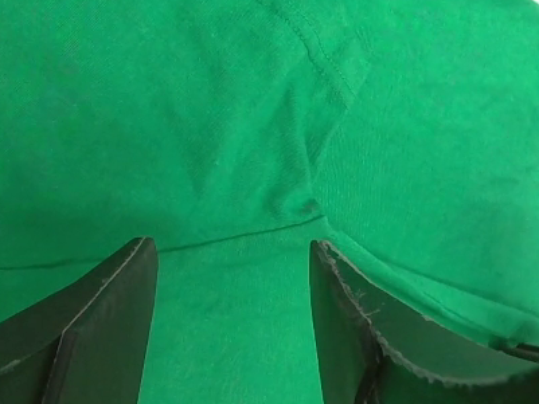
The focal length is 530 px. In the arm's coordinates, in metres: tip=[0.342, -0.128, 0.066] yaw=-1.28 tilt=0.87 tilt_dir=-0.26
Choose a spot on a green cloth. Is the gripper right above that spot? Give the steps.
Green cloth: pixel (222, 48)
Spot straight below the gripper: (157, 213)
Gap right in the picture ≈ 0.027 m
Gap up in the picture ≈ 0.062 m
Picture right, in the arm's axes = (cos(yaw), sin(yaw)) = (cos(-1.28), sin(-1.28)) = (0.287, -0.958)
Picture up, in the arm's axes = (-sin(yaw), cos(yaw)) = (0.958, 0.287)
Move = gap right × picture right + gap up × picture up = 0.027 × (0.287, -0.958) + 0.062 × (0.958, 0.287) = (0.067, -0.008) m
New position = tip + move = (0.342, -0.128) + (0.067, -0.008) = (0.409, -0.136) m
Length of the move = √(0.067² + (-0.008)²) = 0.067 m
Lined up (within 0.02 m)? 0.067 ≥ 0.02, so no
